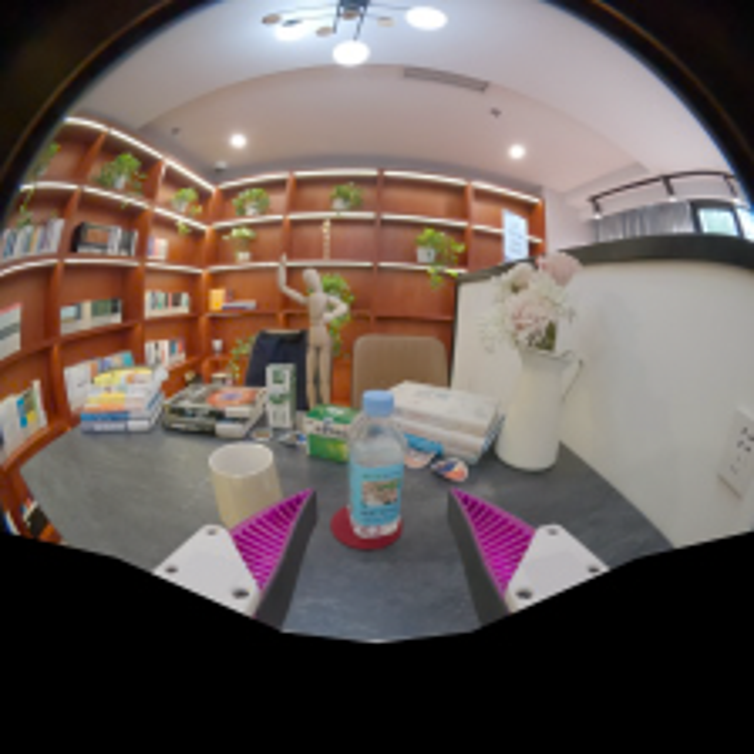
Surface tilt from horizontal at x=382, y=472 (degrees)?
88 degrees
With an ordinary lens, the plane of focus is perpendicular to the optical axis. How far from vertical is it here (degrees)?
15 degrees
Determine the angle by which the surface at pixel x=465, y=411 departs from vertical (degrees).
88 degrees
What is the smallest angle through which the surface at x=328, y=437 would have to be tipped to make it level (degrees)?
88 degrees
